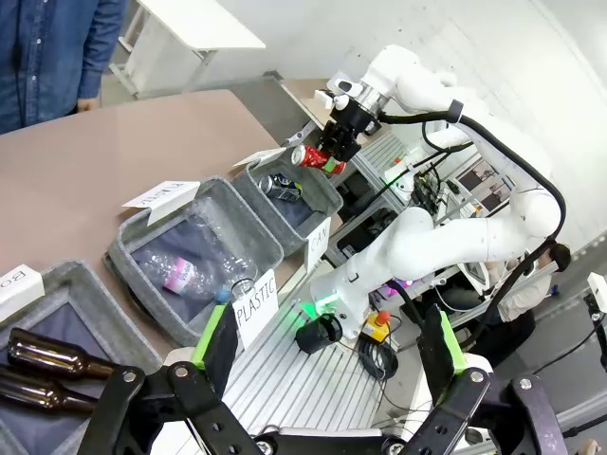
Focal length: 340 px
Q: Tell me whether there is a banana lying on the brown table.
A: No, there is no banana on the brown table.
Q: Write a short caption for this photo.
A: Robot arm sorting recyclables into labelled bins
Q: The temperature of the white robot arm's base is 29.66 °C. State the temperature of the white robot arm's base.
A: The base of the white robot arm is at 29.66 °C.
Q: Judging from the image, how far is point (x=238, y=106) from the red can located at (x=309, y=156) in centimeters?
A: 42.7cm.
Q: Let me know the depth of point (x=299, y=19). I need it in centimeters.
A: 284.9cm.
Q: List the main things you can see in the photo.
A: I can see white robot arms, a red can held in a gripper, a dark can, clear plastic bottles, brown glass bottles, grey bins with paper labels, a brown table and people in the background.
